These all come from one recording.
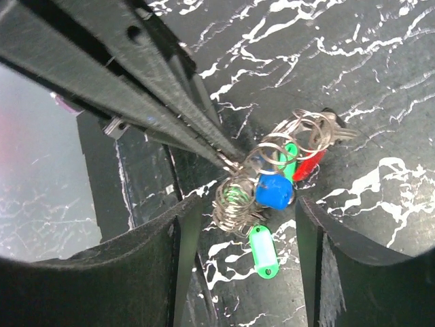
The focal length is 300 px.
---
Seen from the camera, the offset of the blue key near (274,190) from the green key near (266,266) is 0 inches right, 3 inches up and 4 inches back.
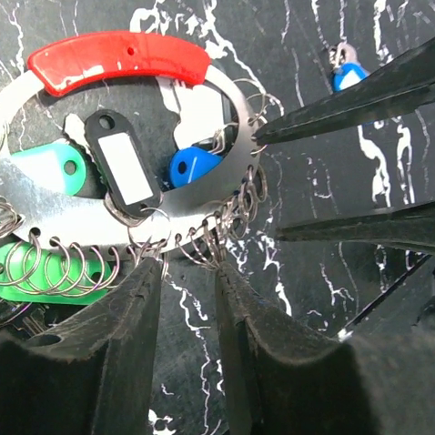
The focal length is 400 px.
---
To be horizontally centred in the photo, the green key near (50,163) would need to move right.
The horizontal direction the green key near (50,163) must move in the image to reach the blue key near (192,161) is right.
